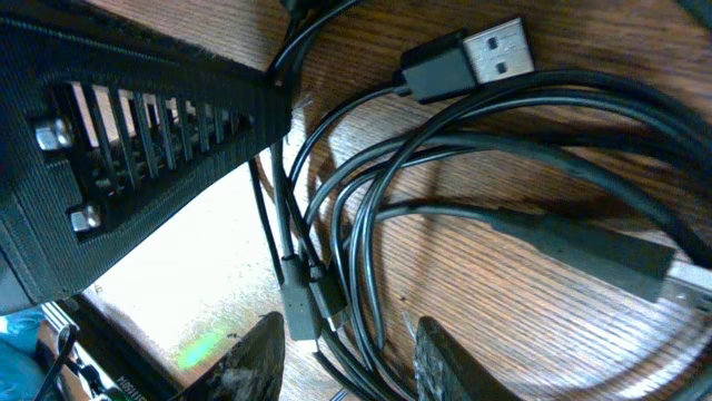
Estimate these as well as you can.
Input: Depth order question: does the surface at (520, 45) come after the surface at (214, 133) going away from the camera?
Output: nope
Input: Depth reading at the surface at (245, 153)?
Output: The surface at (245, 153) sits about 11.5 centimetres away.
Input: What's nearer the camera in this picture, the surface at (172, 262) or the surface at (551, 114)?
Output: The surface at (551, 114) is the nearer one.
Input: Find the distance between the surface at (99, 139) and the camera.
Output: It's 8.5 centimetres away.
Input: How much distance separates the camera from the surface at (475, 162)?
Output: Close to 10.0 centimetres.
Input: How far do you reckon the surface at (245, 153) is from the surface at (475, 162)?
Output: I'd say 7.0 centimetres.
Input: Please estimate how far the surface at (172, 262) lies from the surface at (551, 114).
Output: About 22.3 centimetres.
